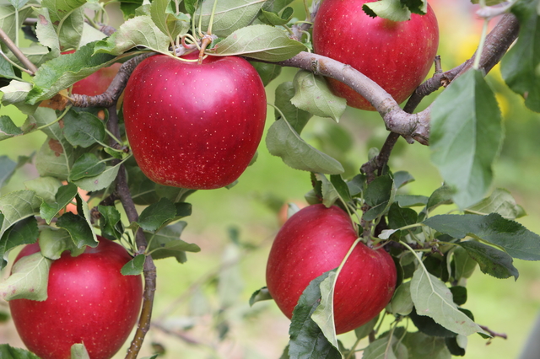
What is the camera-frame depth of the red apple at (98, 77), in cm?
203.6
